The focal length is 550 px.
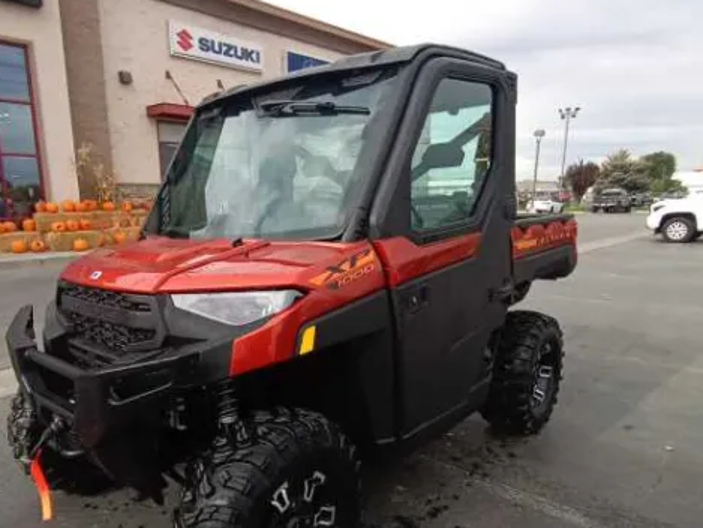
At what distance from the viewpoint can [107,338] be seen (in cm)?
220

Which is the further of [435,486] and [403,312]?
[435,486]

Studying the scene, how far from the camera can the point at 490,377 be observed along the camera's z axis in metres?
3.40

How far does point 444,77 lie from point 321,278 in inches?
50.8

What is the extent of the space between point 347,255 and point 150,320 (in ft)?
2.63

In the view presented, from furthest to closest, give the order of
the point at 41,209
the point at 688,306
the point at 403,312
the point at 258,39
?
the point at 258,39, the point at 41,209, the point at 688,306, the point at 403,312

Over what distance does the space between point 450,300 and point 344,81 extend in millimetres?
1168

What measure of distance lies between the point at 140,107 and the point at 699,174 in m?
65.7

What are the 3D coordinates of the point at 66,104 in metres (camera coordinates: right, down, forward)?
(-8.09, -4.49, 15.34)

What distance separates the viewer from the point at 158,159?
18.3 m

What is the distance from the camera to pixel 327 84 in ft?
9.09

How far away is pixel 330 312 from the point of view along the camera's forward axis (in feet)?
6.86

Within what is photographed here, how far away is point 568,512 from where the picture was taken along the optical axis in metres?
2.99

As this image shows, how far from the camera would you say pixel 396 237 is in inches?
95.6

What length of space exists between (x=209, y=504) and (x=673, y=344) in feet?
20.8

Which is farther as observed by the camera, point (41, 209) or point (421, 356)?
point (41, 209)

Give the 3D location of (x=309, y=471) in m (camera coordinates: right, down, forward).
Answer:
(-0.17, 0.81, 2.07)

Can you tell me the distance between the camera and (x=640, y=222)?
97.1ft

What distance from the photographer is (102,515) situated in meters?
2.77

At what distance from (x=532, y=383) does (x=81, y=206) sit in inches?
521

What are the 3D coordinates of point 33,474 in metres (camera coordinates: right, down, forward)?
(-1.46, 0.96, 2.31)

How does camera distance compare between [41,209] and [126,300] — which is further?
[41,209]

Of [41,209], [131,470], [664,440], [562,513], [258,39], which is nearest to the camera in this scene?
[131,470]
